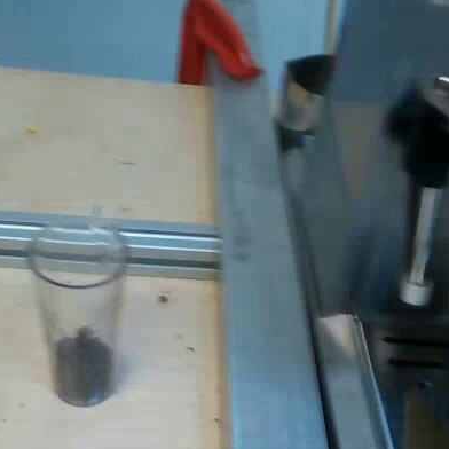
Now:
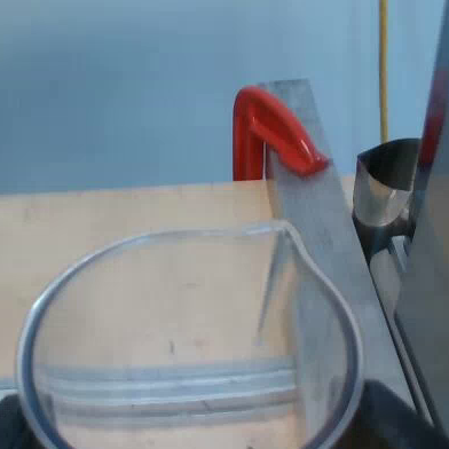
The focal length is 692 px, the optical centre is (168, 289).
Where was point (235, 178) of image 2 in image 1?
[177, 80]
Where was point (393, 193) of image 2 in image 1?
[310, 98]
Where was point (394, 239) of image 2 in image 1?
[306, 139]
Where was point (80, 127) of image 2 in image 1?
[36, 29]
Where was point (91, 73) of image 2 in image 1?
out of view
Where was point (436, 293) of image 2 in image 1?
[327, 168]
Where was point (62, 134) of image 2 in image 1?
[17, 33]
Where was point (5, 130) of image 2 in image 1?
out of view
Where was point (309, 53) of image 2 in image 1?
out of view
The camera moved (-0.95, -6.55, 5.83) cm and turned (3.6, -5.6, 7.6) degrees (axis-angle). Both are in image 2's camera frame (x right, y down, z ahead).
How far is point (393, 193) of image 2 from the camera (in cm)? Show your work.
In image 1: (310, 98)
Lens distortion: small
With the camera's turn undone = (310, 98) rotated by (-3.6, 5.6, -7.6) degrees = (355, 119)
Disparity in y = 119 - 193 = -74 px
Pixels from centre = 119 - 289 = -170 px
Depth = (focal length * move down - pixels from centre * move ahead) / disparity = (692 * (-6.55) - (-170) * 5.83) / (-74) = (-4532.6 - (-991.1)) / (-74) = -3541.5 / (-74) = 47.9 cm
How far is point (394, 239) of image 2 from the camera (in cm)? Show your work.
In image 1: (306, 139)
Lens distortion: small
With the camera's turn undone = (306, 139) rotated by (-3.6, 5.6, -7.6) degrees = (357, 159)
Disparity in y = 159 - 239 = -80 px
Pixels from centre = 159 - 289 = -130 px
Depth = (focal length * move down - pixels from centre * move ahead) / disparity = (692 * (-6.55) - (-130) * 5.83) / (-80) = (-4532.6 - (-757.9)) / (-80) = -3774.7 / (-80) = 47.2 cm
